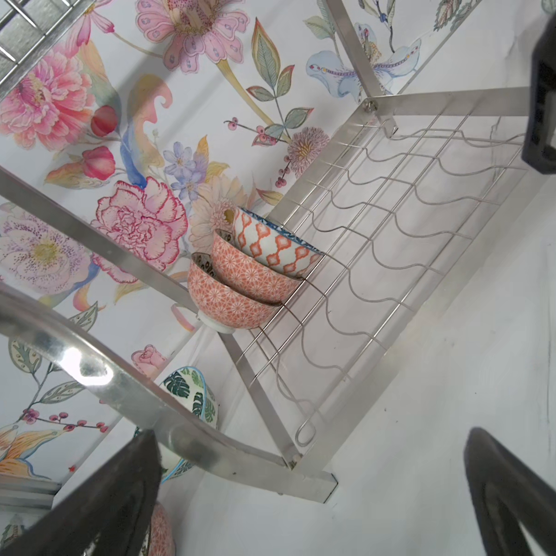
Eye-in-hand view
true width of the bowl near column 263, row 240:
4.1 cm
